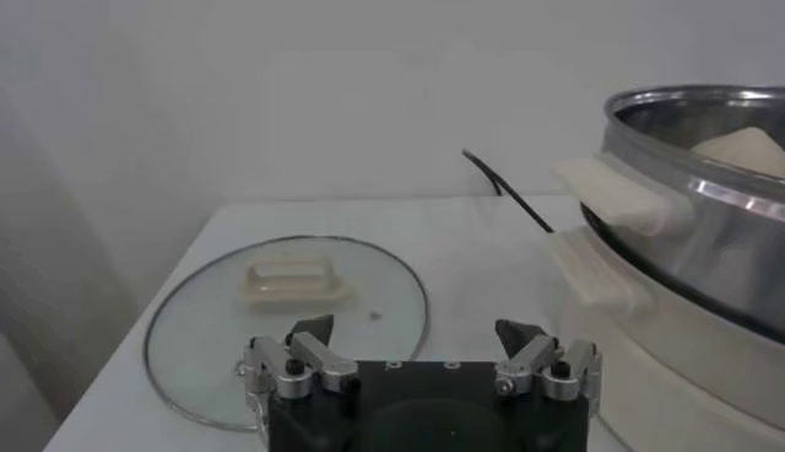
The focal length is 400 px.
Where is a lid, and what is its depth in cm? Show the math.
Position in the image: (211, 323)
Endpoints: (151, 381), (408, 266)
Span in the image = √((408 − 151)² + (381 − 266)²) = 282 px
Real span ≈ 28.3 cm
Depth = focal length × real span ÷ span in the image = 400 × 28.3 ÷ 282 = 40.1 cm
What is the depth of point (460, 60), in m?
0.562
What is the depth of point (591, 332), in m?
0.321
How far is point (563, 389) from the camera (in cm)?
15.0
